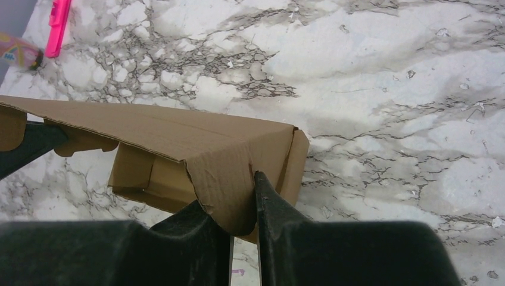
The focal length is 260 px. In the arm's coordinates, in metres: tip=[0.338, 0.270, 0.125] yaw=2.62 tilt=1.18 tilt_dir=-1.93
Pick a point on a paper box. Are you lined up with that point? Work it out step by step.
Paper box: at (192, 155)
Where the gripper would land, going straight down: (245, 177)
Gap right in the image ≈ 0.009 m (as if seen from straight overhead; perspective puts the point's pixel left of the landing spot)
Gap up in the image ≈ -0.002 m
Image right, in the arm's axes = (cos(yaw), sin(yaw)) = (cos(2.62), sin(2.62)) = (-0.867, 0.498)
Image up, in the arm's axes = (-sin(yaw), cos(yaw)) = (-0.498, -0.867)
Move = gap right × image right + gap up × image up = 0.009 × (-0.867, 0.498) + (-0.002) × (-0.498, -0.867) = (-0.007, 0.006) m
New position = tip + move = (0.338, 0.270) + (-0.007, 0.006) = (0.331, 0.276) m
Length of the move = √((-0.007)² + 0.006²) = 0.009 m
Lined up (within 0.02 m)? 0.009 < 0.02, so yes
